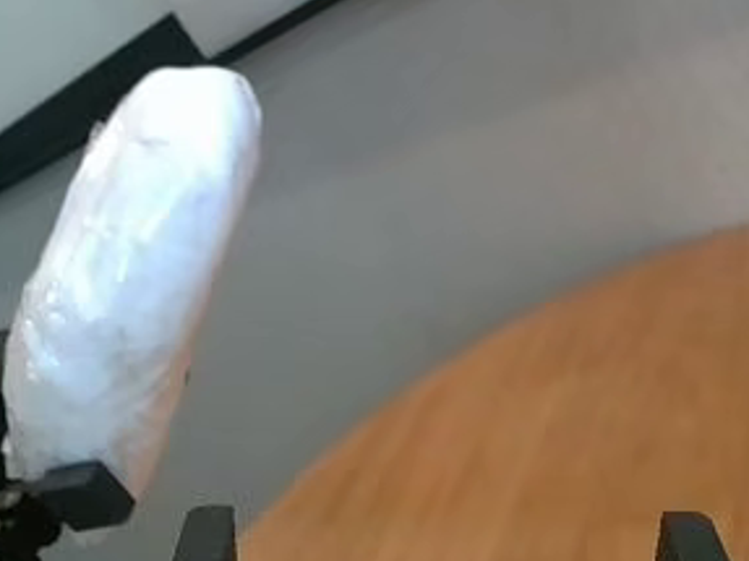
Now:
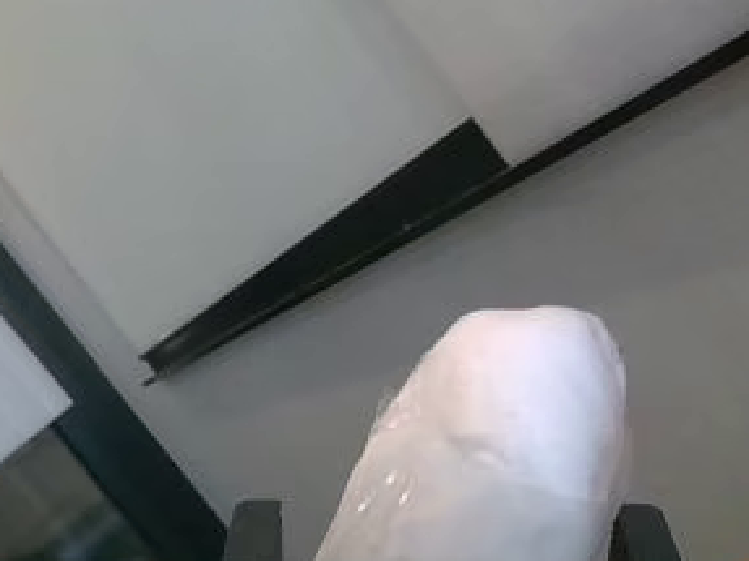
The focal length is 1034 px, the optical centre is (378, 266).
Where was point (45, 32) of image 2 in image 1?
out of view
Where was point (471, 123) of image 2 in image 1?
[170, 19]
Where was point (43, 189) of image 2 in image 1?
out of view
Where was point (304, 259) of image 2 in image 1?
[1, 151]
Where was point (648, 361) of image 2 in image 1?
[324, 242]
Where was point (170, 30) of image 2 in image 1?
out of view
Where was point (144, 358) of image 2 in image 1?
out of view
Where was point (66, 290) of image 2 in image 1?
out of view
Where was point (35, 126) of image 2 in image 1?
out of view
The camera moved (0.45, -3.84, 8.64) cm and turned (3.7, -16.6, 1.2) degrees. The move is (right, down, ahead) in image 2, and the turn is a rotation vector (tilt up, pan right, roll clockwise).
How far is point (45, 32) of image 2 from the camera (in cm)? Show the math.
In image 1: out of view, so can't triangulate
Estimated depth ≈ 132.5 cm
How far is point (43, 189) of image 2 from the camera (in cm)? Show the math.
In image 1: out of view, so can't triangulate
Estimated depth ≈ 179.9 cm
